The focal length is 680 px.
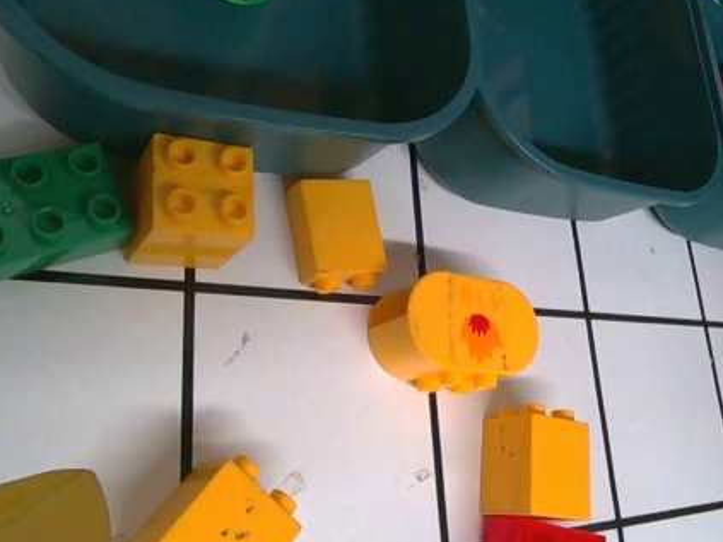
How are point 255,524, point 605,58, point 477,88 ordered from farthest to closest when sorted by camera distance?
point 605,58 > point 477,88 > point 255,524

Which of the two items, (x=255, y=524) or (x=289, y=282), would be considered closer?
(x=255, y=524)

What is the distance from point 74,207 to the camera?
8.37 inches

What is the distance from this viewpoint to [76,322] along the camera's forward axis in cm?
22.3

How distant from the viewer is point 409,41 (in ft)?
0.915

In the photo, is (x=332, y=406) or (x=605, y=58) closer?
(x=332, y=406)

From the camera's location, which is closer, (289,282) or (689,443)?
(289,282)

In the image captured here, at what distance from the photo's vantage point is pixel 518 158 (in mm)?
258

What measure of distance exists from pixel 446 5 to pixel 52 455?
0.207m

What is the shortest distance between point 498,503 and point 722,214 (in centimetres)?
20.2

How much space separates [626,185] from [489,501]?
143mm

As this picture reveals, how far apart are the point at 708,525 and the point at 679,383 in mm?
74

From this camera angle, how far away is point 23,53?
0.197 m

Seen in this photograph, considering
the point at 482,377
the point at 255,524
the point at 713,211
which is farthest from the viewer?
the point at 713,211

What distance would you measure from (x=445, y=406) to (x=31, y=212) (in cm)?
16.8

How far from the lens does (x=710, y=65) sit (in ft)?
1.090

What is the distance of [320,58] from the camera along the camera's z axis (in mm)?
292

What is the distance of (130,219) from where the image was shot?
8.75 inches

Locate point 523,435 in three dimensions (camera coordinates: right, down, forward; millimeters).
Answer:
(64, 65, 263)

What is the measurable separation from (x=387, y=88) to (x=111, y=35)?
0.109m

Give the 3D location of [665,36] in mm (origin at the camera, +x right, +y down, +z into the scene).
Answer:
(166, -128, 353)

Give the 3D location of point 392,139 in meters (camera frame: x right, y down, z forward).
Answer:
(0.010, -0.043, 0.220)

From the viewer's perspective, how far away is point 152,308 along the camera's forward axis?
236 mm
